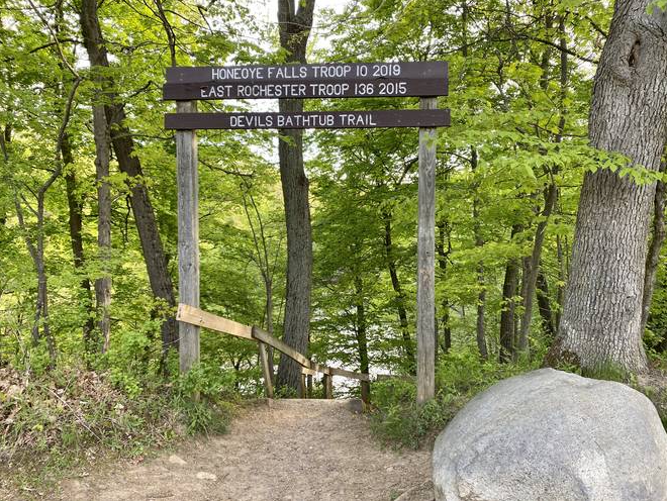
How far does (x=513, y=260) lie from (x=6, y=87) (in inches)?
389

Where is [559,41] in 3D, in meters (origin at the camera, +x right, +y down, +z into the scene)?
(4.42, -4.09, 8.87)

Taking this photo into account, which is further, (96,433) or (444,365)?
(444,365)

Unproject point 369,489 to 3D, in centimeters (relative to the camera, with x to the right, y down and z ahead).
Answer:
(31, 209, 397)

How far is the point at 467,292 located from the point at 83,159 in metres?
9.67

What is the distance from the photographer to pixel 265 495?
13.0ft

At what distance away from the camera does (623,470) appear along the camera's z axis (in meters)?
2.71

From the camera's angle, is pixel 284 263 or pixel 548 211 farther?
pixel 284 263

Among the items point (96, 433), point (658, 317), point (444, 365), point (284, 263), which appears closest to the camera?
point (96, 433)

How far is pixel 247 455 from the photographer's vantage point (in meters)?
4.76

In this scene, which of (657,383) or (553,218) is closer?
(657,383)

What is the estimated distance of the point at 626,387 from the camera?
3350 mm

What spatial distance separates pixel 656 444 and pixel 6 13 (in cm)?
1038

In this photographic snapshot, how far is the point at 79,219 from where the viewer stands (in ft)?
37.0

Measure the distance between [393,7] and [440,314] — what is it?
6806 mm

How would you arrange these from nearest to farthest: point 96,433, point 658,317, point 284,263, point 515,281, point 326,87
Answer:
point 96,433 < point 326,87 < point 658,317 < point 515,281 < point 284,263

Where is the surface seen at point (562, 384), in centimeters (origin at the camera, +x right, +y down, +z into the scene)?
(174, 102, 344)

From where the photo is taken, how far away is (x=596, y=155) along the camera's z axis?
4.53 meters

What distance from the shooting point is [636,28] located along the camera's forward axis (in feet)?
15.3

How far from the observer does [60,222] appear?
11602 millimetres

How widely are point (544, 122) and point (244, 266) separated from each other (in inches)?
365

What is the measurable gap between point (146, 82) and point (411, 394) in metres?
6.82

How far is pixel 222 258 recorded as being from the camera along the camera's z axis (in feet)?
41.9
